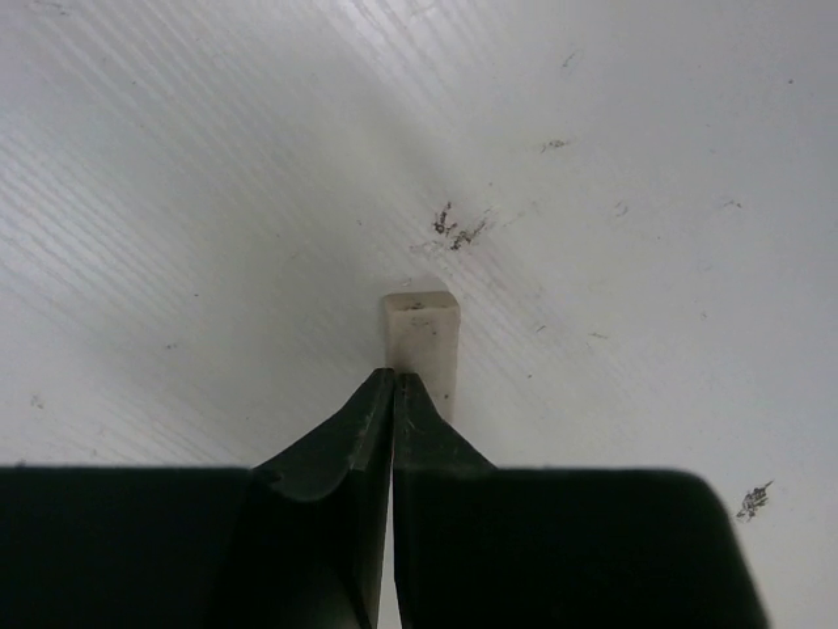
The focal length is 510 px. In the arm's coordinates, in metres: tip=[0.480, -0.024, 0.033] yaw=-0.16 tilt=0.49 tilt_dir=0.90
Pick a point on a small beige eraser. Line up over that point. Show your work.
Small beige eraser: pixel (420, 320)
Spot straight below the gripper: (388, 364)
Error right in the picture: about 0.008 m
Error up in the picture: about 0.019 m
Picture right, in the arm's axes = (cos(yaw), sin(yaw)) = (cos(-0.16), sin(-0.16)) = (0.987, -0.159)
Picture up, in the arm's axes = (-sin(yaw), cos(yaw)) = (0.159, 0.987)
Move = error right * picture right + error up * picture up = 0.008 * (0.987, -0.159) + 0.019 * (0.159, 0.987) = (0.011, 0.017) m
Target = tip + move = (0.480, -0.024) + (0.011, 0.017) = (0.491, -0.007) m
Length of the move = sqrt(0.011^2 + 0.017^2) = 0.02025 m
Already lined up (within 0.02 m)? 0.02025 >= 0.02, so no
